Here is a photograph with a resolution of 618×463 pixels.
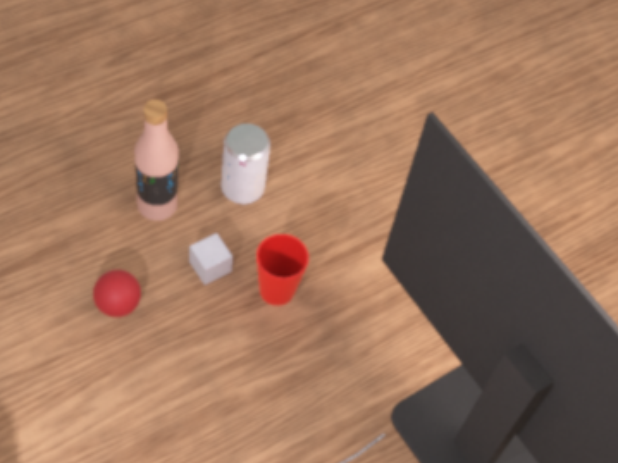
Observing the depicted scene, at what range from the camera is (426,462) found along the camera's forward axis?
4.723 feet

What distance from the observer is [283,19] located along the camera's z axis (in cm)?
183.5

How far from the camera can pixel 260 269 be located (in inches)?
57.78

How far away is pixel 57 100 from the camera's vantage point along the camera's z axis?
1.697 m

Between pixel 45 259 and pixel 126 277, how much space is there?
5.91 inches

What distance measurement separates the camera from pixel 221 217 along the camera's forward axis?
161.5 centimetres

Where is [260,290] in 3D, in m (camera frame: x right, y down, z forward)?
(-0.069, 0.082, 1.534)

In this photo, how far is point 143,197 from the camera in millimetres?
1557

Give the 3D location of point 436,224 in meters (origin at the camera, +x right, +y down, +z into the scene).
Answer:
(0.150, -0.008, 1.289)

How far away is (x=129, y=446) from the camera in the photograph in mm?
1417

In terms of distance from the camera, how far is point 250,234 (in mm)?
1605

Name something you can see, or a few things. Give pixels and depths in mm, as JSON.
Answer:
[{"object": "monitor", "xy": [548, 389], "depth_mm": 1238}]
